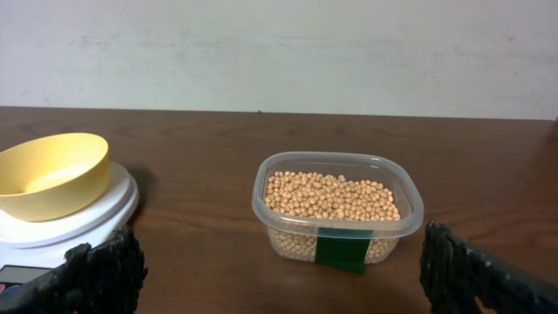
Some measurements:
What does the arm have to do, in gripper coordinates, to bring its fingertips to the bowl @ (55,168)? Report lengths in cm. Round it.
left: 27, down: 8, forward: 23

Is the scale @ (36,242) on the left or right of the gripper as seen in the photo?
left

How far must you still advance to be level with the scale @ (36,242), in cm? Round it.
14

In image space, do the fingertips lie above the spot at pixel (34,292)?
Yep

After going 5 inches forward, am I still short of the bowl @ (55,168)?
Yep

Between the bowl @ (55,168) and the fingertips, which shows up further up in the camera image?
The bowl @ (55,168)

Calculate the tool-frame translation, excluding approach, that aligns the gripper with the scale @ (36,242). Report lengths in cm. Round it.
left: 24, down: 12

